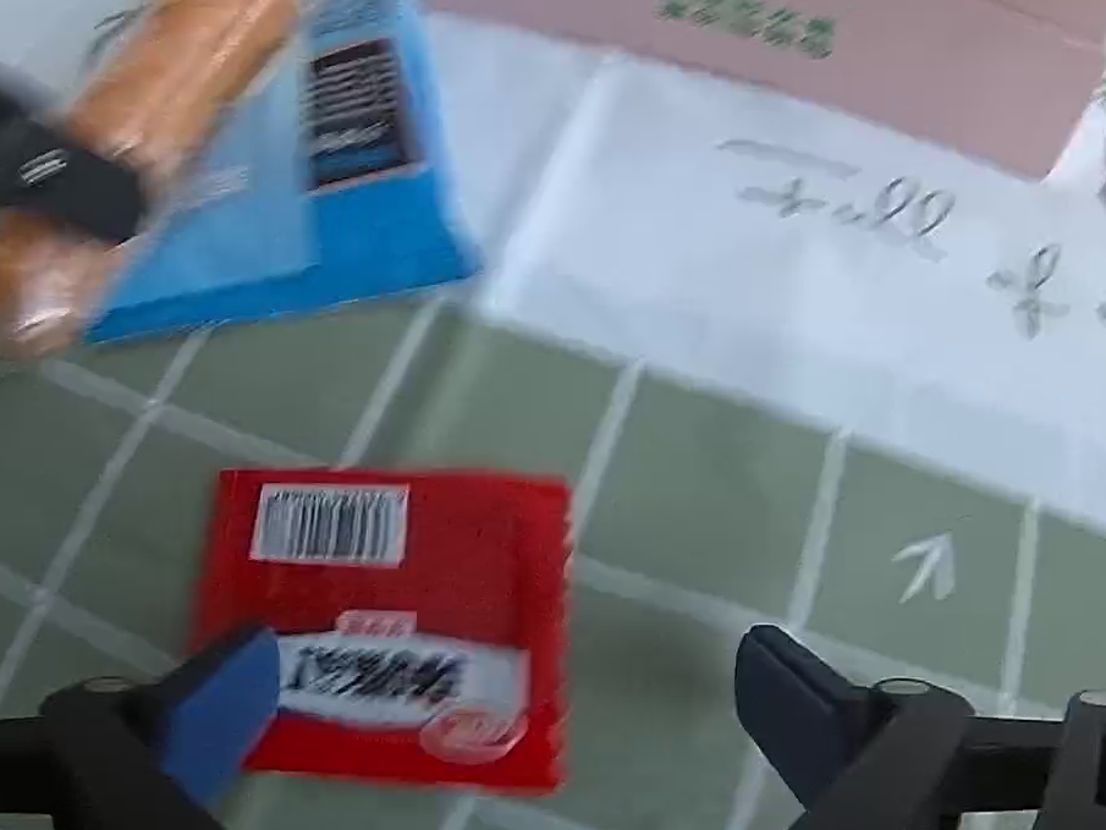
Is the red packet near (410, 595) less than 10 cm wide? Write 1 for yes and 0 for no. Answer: 1
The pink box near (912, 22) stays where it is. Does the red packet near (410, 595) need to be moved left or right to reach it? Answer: right
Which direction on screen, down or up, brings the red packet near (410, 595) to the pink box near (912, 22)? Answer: up
